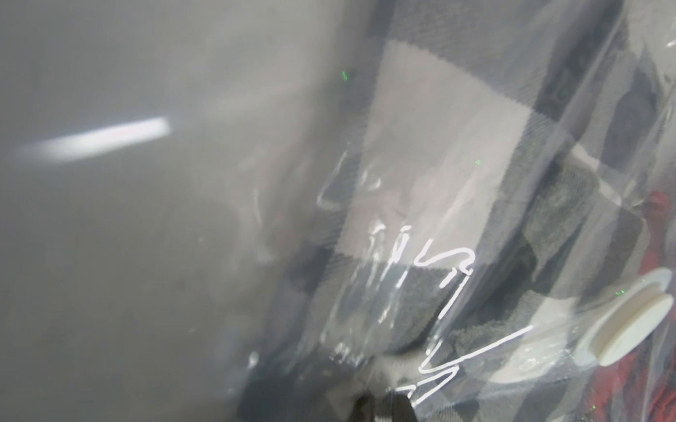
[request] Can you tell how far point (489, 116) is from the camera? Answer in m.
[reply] 0.074 m from the camera.
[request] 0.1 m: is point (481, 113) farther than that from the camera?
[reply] no
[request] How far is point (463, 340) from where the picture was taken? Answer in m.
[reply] I'd estimate 0.107 m.
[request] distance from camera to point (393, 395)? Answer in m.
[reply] It's about 0.090 m away.
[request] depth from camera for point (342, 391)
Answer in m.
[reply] Roughly 0.086 m.
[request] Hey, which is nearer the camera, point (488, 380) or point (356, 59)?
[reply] That would be point (356, 59).
